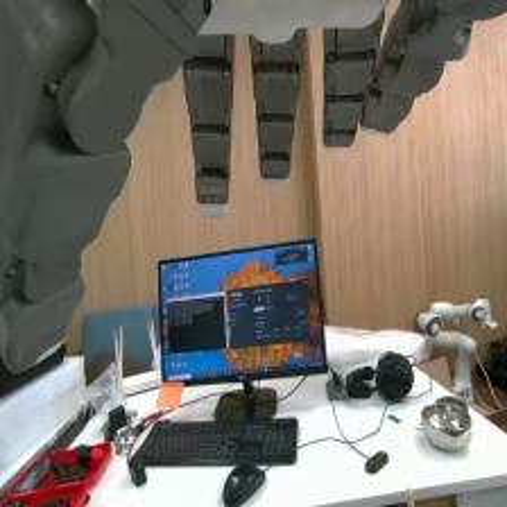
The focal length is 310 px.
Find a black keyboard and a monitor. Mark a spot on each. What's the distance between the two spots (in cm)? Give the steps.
Black keyboard: pixel (265, 440), depth ≈ 83.3 cm
Monitor: pixel (252, 313), depth ≈ 102.4 cm
Difference in the image plane ≈ 23.3 cm
Depth difference = 102.4 - 83.3 = 19.1 cm
Total distance = √(difference in the image plane² + depth difference²) = √(23.3² + 19.1²) = 30.1 cm
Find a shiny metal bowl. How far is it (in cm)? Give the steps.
Position in the image: (447, 424)
Opposite edges: (423, 431), (469, 419)
Span in the image = √((469 - 423)² + (431 - 419)²) = 48 px
Physical span ≈ 10.8 cm
Depth = focal length × physical span / span in the image = 310 × 10.8 / 48 = 69.8 cm
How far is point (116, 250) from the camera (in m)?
2.629
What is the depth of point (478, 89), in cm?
270.5
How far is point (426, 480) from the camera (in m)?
0.656
